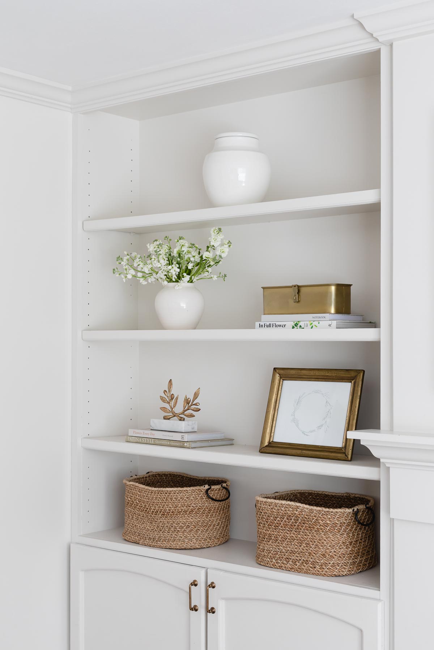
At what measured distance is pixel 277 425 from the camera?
216cm

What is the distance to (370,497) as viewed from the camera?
213cm

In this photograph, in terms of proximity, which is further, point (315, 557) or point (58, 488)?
point (58, 488)

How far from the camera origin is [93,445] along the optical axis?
244 cm

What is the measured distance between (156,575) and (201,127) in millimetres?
1542

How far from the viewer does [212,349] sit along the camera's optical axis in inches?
98.7

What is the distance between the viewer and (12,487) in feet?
7.54

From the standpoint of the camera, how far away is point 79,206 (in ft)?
8.16

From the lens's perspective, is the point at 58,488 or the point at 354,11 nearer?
the point at 354,11

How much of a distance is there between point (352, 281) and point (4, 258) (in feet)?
3.68

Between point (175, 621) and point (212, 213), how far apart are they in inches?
50.1

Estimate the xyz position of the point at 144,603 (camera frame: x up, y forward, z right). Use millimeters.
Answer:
(-897, 2260, -235)

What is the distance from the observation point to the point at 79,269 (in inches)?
97.7

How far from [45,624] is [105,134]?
1.74 metres

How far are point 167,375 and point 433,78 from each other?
1.38 metres

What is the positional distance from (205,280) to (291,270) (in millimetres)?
356

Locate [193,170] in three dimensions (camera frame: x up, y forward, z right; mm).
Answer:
(563, 2557, -85)

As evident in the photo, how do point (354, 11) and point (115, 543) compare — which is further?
point (115, 543)

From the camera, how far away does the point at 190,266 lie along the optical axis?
7.46 feet

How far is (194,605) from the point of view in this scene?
2.13m

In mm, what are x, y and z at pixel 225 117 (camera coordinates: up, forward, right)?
(731, 2467, 29)
